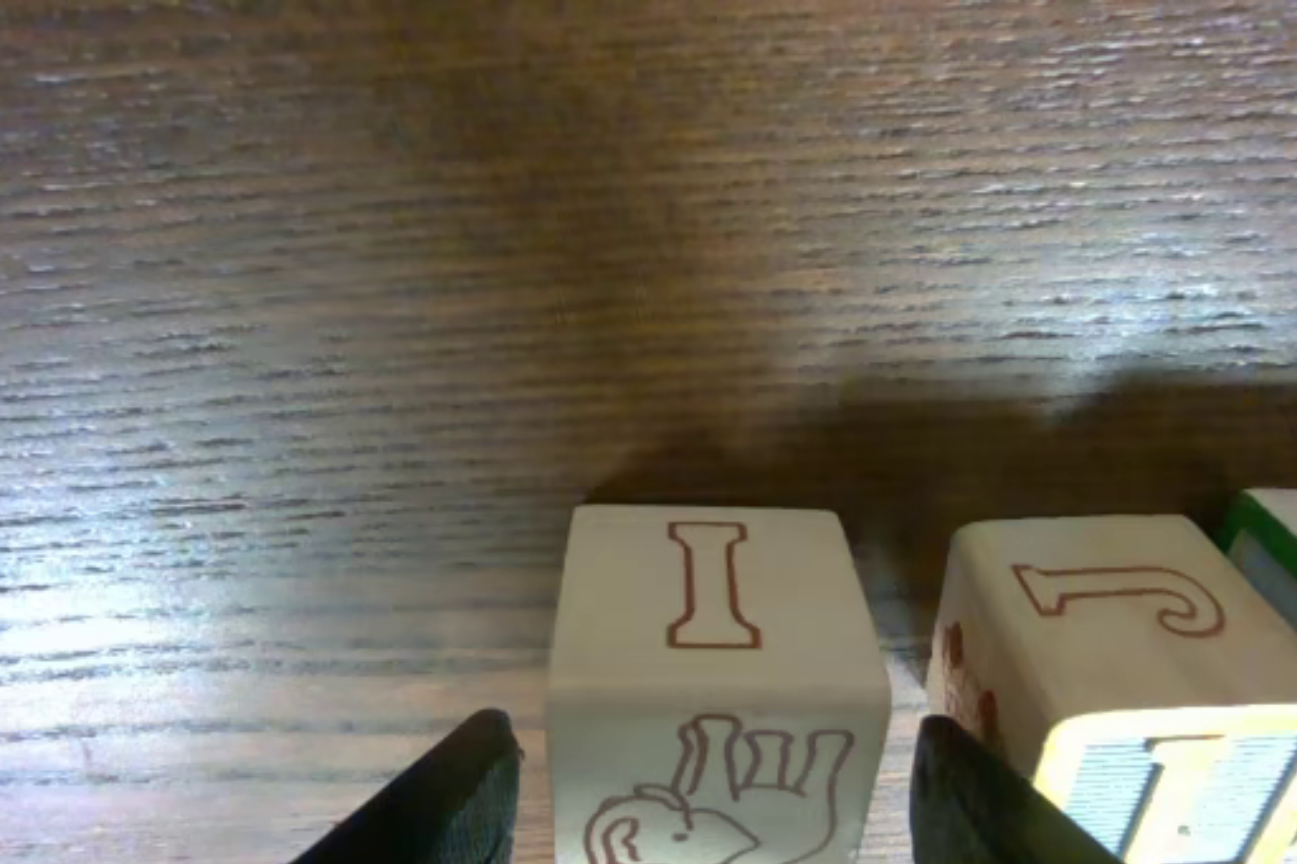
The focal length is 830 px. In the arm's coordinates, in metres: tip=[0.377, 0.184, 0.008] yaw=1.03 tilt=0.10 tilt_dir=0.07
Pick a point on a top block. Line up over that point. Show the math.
Top block: pixel (720, 687)
Going straight down, the gripper lands at: (708, 755)
Gap right in the picture ≈ 0.001 m
Gap up in the picture ≈ 0.024 m
Picture right, in the arm's axes = (cos(yaw), sin(yaw)) = (cos(1.03), sin(1.03)) = (0.515, 0.857)
Picture up, in the arm's axes = (-sin(yaw), cos(yaw)) = (-0.857, 0.515)
Move = gap right × picture right + gap up × picture up = 0.001 × (0.515, 0.857) + 0.024 × (-0.857, 0.515) = (-0.020, 0.013) m
Goal = tip + move = (0.377, 0.184) + (-0.020, 0.013) = (0.357, 0.197) m
Distance to move = √((-0.020)² + 0.013²) = 0.024 m
Lined up before the move (within 0.02 m)? 0.024 ≥ 0.02, so no
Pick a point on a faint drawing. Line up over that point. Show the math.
Faint drawing: pixel (743, 819)
Going straight down, the gripper lands at: (708, 755)
Gap right in the picture ≈ 0.003 m
Gap up in the picture ≈ 0.009 m, ignoring height (the point only appears below the landing spot because of the viewpoint)
Picture right, in the arm's axes = (cos(yaw), sin(yaw)) = (cos(1.03), sin(1.03)) = (0.515, 0.857)
Picture up, in the arm's axes = (-sin(yaw), cos(yaw)) = (-0.857, 0.515)
Move = gap right × picture right + gap up × picture up = 0.003 × (0.515, 0.857) + 0.009 × (-0.857, 0.515) = (-0.006, 0.007) m
Goal = tip + move = (0.377, 0.184) + (-0.006, 0.007) = (0.371, 0.191) m
Distance to move = √((-0.006)² + 0.007²) = 0.009 m
Lined up before the move (within 0.02 m)? 0.009 < 0.02, so yes
